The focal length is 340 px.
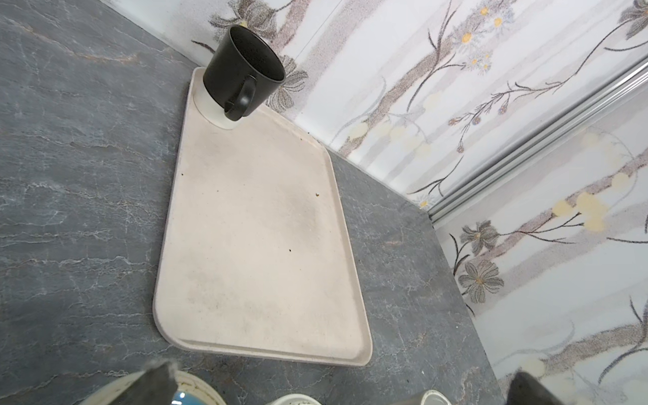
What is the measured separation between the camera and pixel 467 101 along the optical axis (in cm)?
73.0

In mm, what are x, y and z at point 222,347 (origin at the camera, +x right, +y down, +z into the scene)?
(-87, 118, 302)

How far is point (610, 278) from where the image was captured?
657 millimetres

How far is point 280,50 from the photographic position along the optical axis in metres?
0.573

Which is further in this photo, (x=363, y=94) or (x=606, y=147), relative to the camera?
(x=606, y=147)

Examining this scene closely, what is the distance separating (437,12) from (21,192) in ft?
2.007

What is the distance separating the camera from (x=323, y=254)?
1.563 ft

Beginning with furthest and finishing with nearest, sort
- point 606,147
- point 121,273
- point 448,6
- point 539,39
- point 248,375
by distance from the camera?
point 606,147 > point 539,39 > point 448,6 > point 248,375 > point 121,273

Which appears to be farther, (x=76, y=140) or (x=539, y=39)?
(x=539, y=39)

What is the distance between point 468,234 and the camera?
2.959 ft

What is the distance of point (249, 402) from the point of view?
298mm

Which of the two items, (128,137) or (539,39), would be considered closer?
(128,137)

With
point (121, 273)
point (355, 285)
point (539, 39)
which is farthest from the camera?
point (539, 39)

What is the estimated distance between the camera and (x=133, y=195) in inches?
12.71

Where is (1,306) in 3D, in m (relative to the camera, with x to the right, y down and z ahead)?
(-0.200, 0.060, 0.221)

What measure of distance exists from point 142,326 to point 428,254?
62.3 cm

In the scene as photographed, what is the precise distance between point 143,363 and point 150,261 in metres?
0.079

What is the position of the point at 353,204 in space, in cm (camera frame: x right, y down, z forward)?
(5.9, 0.3, 63.3)

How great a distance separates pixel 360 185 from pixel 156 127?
41.4 cm

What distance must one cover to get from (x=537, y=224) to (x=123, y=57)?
2.843 feet

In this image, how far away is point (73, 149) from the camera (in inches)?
12.07

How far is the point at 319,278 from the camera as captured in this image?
0.444m

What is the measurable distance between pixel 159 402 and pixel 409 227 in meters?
0.721
